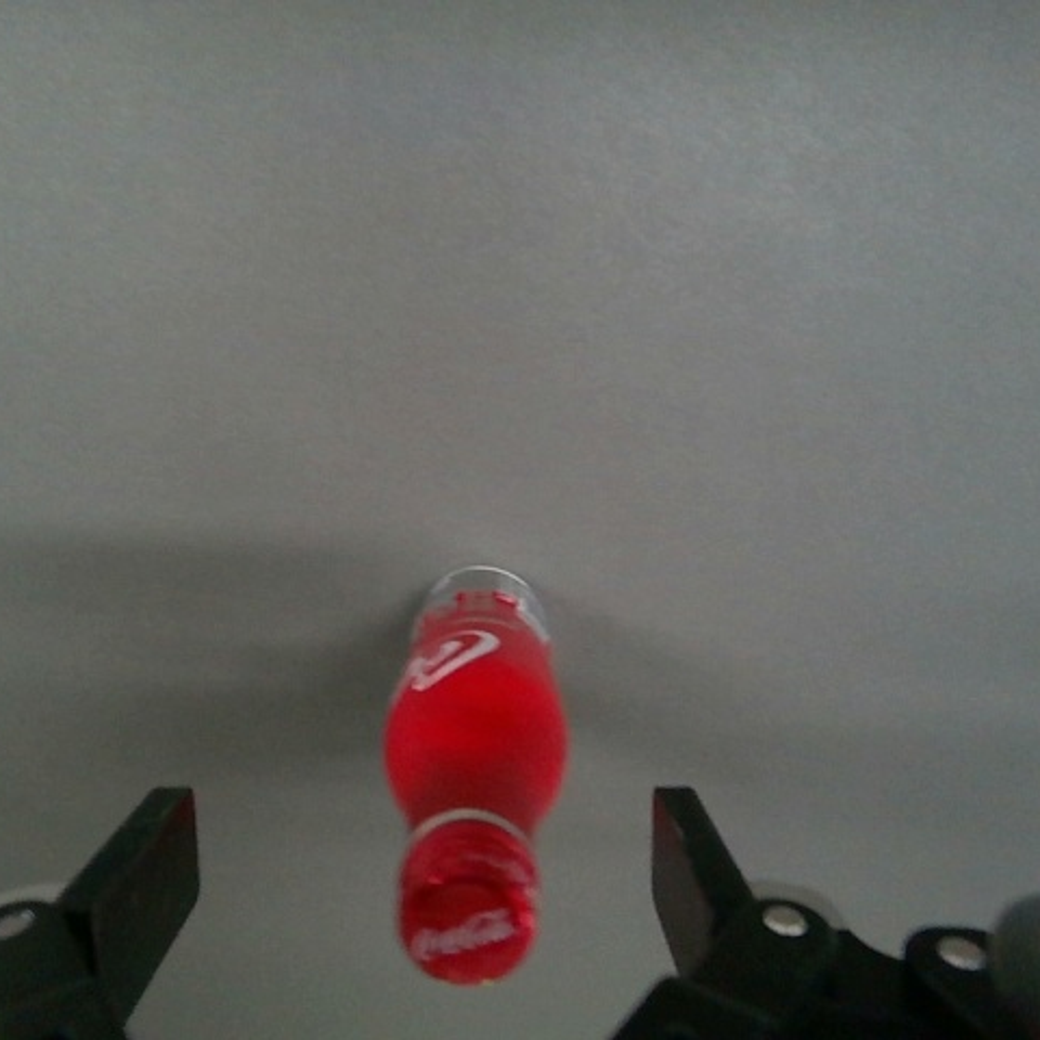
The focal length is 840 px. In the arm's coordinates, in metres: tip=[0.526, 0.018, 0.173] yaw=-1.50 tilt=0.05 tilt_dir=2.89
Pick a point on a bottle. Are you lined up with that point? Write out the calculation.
Bottle: at (473, 731)
Where the gripper would land: (438, 663)
Gap right in the image: about 0.009 m
Gap up in the image: about -0.008 m
Image right, in the arm's axes = (cos(yaw), sin(yaw)) = (cos(-1.50), sin(-1.50)) = (0.071, -0.997)
Image up, in the arm's axes = (-sin(yaw), cos(yaw)) = (0.997, 0.071)
Move = gap right * image right + gap up * image up = 0.009 * (0.071, -0.997) + (-0.008) * (0.997, 0.071) = (-0.007, -0.010) m
Goal = tip + move = (0.526, 0.018) + (-0.007, -0.010) = (0.519, 0.008) m
Distance to move = sqrt((-0.007)^2 + (-0.010)^2) = 0.012 m
Lined up (within 0.02 m)? 0.012 < 0.02, so yes
